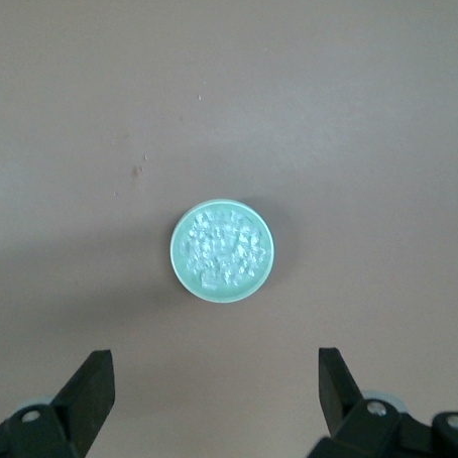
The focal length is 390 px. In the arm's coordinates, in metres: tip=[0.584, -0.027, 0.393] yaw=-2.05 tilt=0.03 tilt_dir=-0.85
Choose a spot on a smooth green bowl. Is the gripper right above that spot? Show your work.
Smooth green bowl: at (226, 294)
Spot straight below the gripper: (228, 236)
Offset right in the picture ≈ -0.003 m
Offset up in the picture ≈ -0.078 m
Picture right, in the arm's axes = (cos(yaw), sin(yaw)) = (cos(-2.05), sin(-2.05)) = (-0.461, -0.887)
Picture up, in the arm's axes = (-sin(yaw), cos(yaw)) = (0.887, -0.461)
Move = offset right × picture right + offset up × picture up = -0.003 × (-0.461, -0.887) + (-0.078) × (0.887, -0.461) = (-0.068, 0.039) m
Goal = tip + move = (0.584, -0.027) + (-0.068, 0.039) = (0.516, 0.012) m
Length of the move = √((-0.068)² + 0.039²) = 0.078 m
Lined up (within 0.02 m)? 0.078 ≥ 0.02, so no
